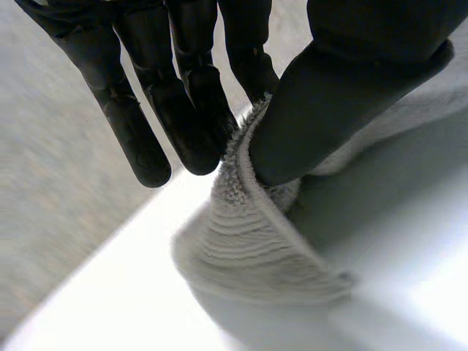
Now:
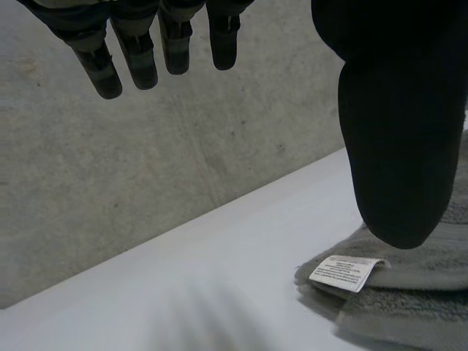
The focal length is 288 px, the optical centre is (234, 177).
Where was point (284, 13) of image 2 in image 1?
out of view
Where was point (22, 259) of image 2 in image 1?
[37, 258]
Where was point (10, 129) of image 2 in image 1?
out of view
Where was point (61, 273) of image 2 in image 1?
[79, 258]
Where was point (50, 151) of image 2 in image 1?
[17, 151]
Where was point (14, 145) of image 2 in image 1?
out of view
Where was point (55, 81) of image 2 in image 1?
out of view
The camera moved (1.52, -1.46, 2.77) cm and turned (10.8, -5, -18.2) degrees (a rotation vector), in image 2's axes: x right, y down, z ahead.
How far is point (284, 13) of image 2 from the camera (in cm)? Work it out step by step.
In image 1: out of view, so can't triangulate
Depth by eye ≈ 73.9 cm
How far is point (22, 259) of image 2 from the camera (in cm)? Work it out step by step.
In image 1: (37, 258)
Lens distortion: small
With the camera's turn undone = (37, 258) rotated by (-10.8, 5, 18.2) degrees = (40, 249)
Disparity in x = 40 - 22 = 18 px
Pixels from centre = 40 - 234 = -194 px
Depth = (focal length * move right - pixels from centre * move ahead) / disparity = (288 * 1.52 - (-194) * 2.77) / 18 = (437.76 - (-537.38)) / 18 = 975.14 / 18 = 54.2 cm
